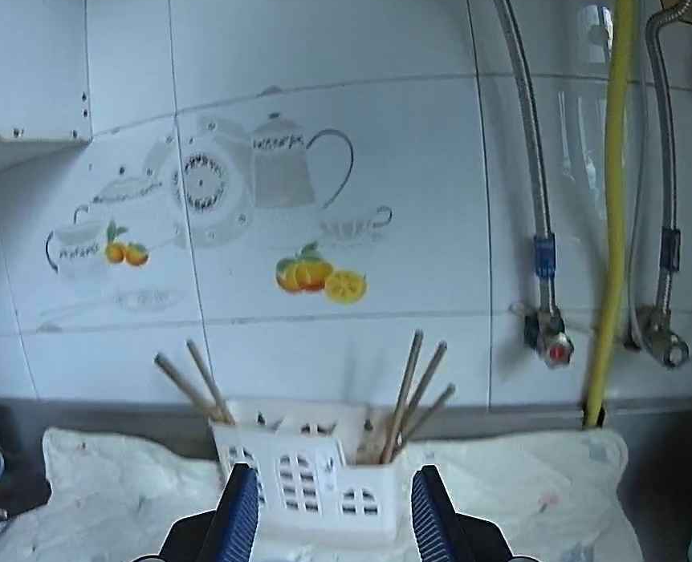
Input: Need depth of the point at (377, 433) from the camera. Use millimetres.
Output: 495 mm
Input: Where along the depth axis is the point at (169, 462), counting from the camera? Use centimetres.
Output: 57 cm
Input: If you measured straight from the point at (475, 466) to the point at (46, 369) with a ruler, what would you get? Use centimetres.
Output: 62 cm
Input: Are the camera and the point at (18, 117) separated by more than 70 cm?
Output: no
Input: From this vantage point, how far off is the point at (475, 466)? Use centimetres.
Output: 51 cm
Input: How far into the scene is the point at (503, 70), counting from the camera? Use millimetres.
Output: 459 mm
